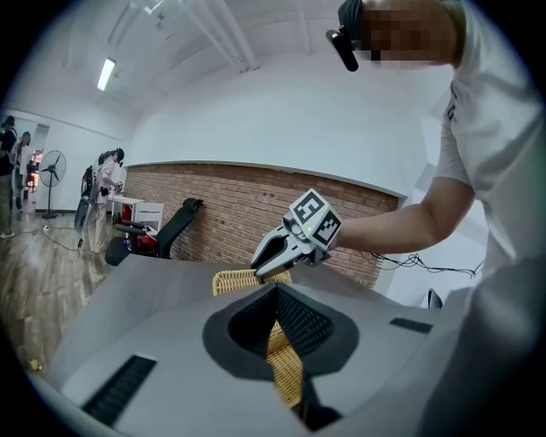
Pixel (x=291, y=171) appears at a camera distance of 1074 mm.
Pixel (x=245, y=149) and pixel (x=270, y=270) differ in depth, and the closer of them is pixel (x=270, y=270).
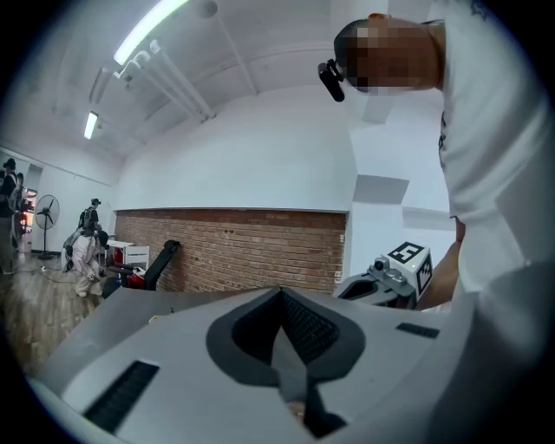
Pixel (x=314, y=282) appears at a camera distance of 1061 mm.
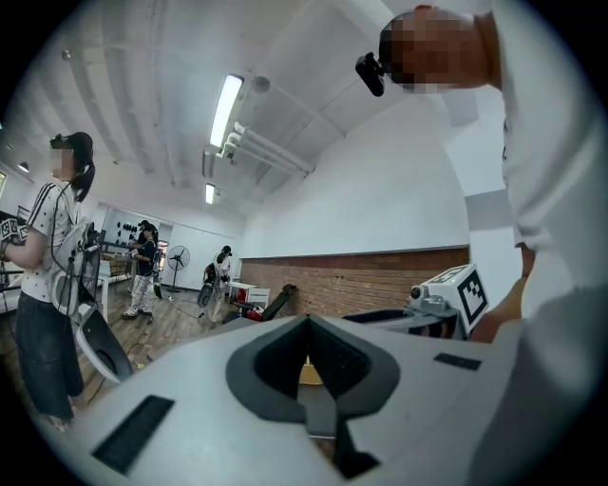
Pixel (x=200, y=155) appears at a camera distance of 2596 mm.
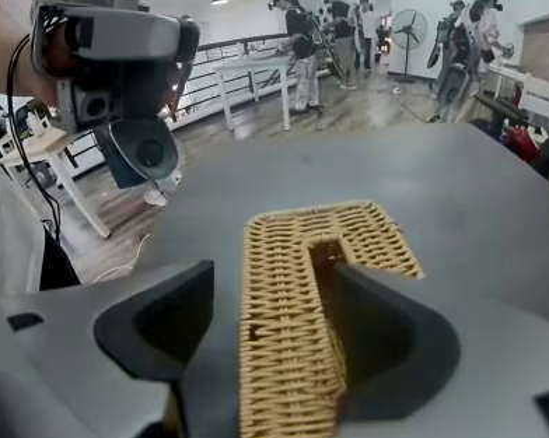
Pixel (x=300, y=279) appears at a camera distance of 147 mm.
